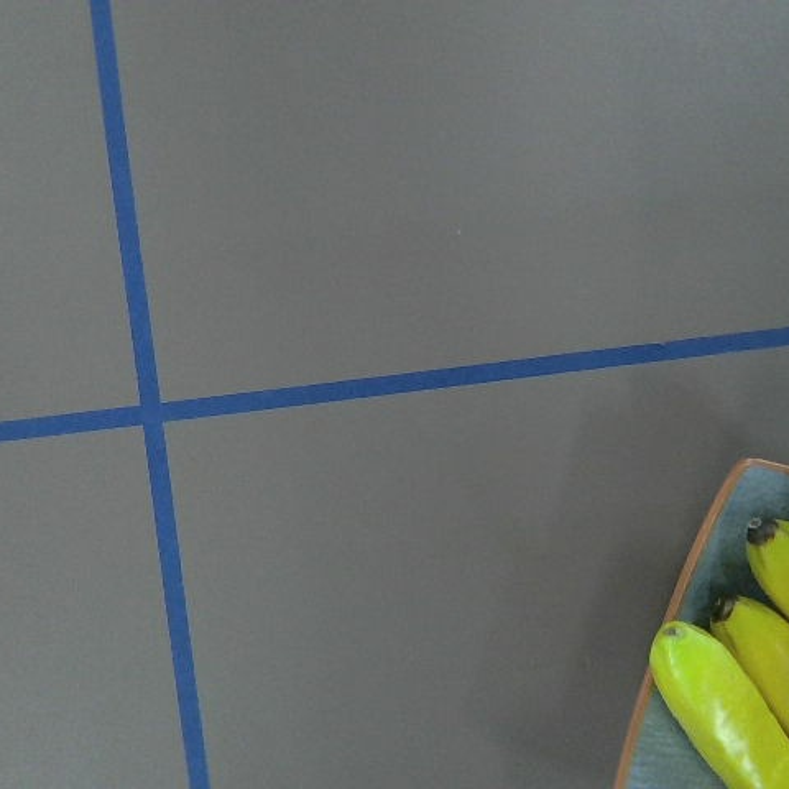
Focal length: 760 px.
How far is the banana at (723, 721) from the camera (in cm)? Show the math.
Physical size ≈ 3.8 cm
Edge pixels: (693, 744), (760, 695)
Apparent size = √((760 − 693)² + (744 − 695)²) = 83 px
Distance from the camera = focal length × physical size / apparent size = 760 × 3.8 / 83 = 34.8 cm
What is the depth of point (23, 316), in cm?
38.3
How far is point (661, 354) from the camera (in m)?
0.41
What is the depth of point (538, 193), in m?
0.40
